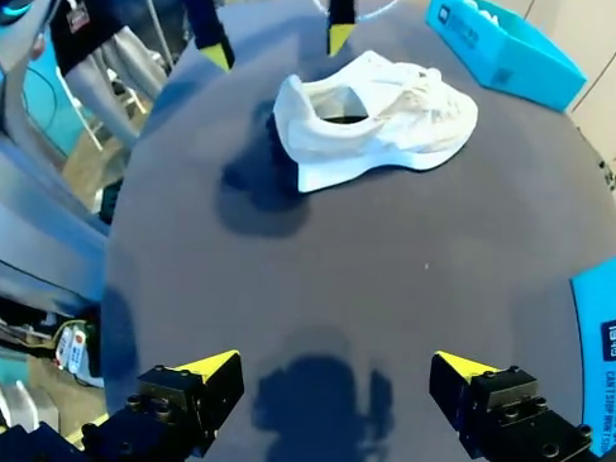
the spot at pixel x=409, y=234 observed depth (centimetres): 27.6
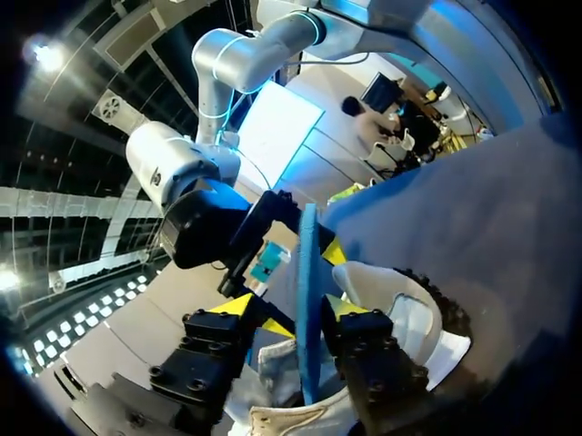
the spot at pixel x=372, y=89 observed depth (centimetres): 172.1
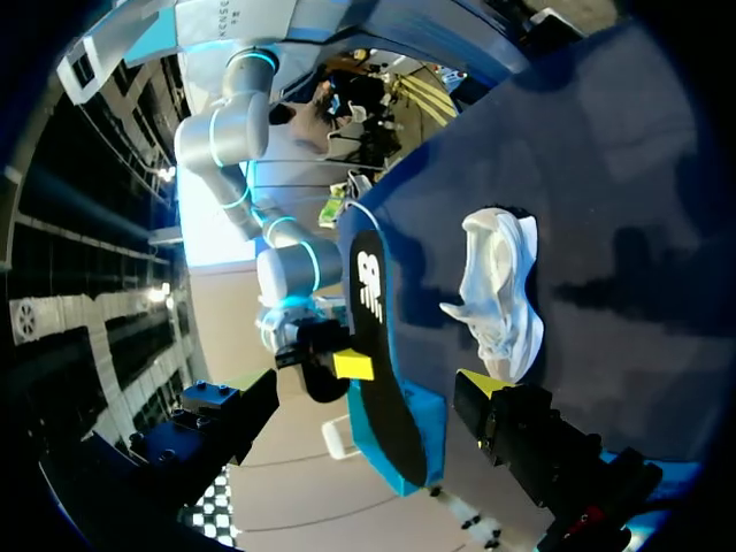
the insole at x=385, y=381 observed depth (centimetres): 19.1
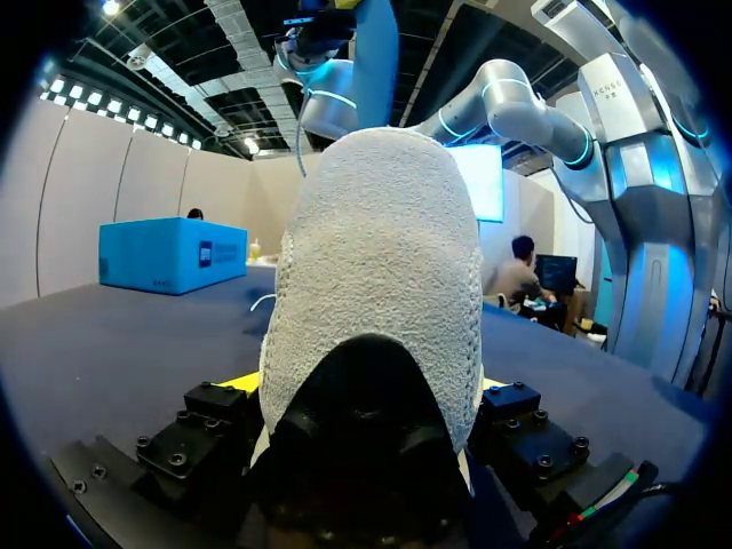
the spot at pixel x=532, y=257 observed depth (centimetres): 172.6
